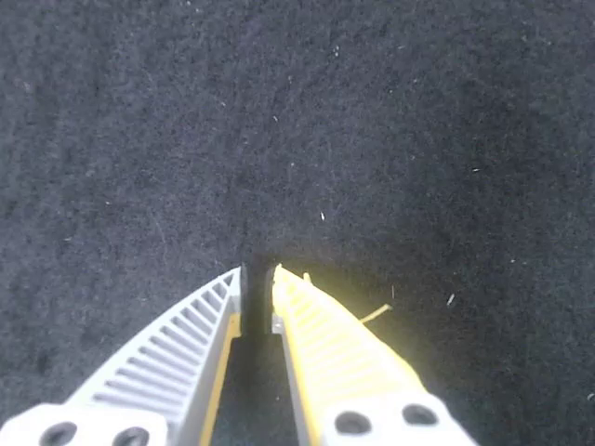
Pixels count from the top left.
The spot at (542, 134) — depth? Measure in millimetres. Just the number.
142

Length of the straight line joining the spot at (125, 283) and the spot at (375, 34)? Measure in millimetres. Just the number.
110

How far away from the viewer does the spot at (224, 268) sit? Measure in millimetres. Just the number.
129

